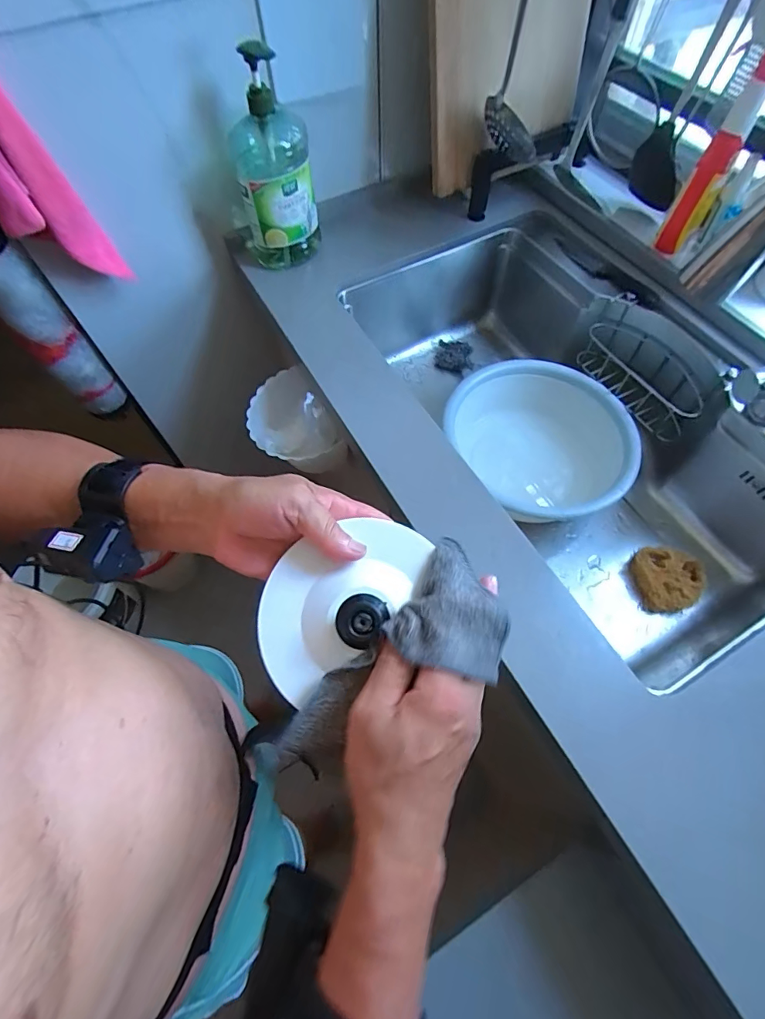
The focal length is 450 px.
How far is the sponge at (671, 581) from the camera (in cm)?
72.1
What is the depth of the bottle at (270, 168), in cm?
71.4
